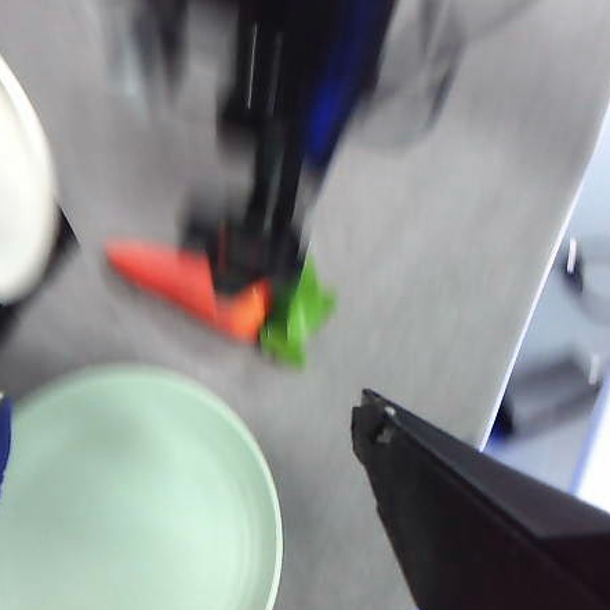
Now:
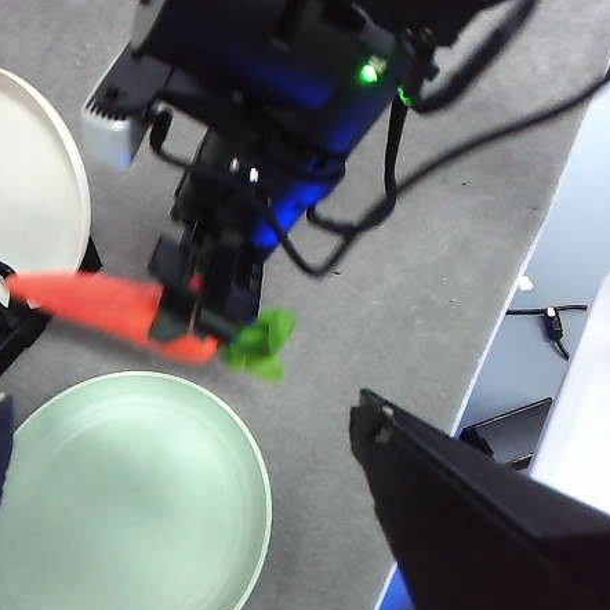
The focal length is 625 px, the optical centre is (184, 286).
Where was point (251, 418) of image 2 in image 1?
[255, 418]
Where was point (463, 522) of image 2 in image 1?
on the gripper
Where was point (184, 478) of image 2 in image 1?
[180, 492]
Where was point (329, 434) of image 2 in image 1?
[345, 432]
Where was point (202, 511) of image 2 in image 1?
[202, 531]
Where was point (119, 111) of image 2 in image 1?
moved
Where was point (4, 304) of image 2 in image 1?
out of view
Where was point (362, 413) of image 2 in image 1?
on the gripper
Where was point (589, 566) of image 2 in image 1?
on the gripper
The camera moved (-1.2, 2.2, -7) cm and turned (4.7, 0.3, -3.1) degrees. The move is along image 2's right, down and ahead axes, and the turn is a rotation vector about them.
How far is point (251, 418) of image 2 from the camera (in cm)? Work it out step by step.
Match in image 1: (255, 418)
Lens distortion: small
Without the rotation = (255, 418) rotated by (-4.7, -0.3, 3.1) degrees = (244, 476)
Parallax in y = 476 - 418 = 58 px
Pixels from centre = 476 - 286 = 190 px
Depth = (focal length · move down - pixels from centre · move ahead) / parallax = (625 · 2.2 - 190 · (-7)) / 58 = (1375 - (-1330)) / 58 = 2705 / 58 = 46.6 cm
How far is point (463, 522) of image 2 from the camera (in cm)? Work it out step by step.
Match in image 1: it moves with the camera, so can't triangulate
Depth by eye ≈ 9.2 cm
